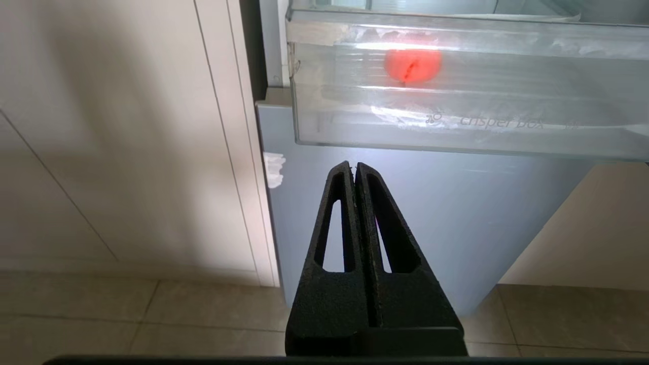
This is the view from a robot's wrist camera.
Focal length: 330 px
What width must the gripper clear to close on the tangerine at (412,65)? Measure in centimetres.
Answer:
3.4 centimetres
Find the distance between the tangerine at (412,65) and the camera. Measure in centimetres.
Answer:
31.7 centimetres
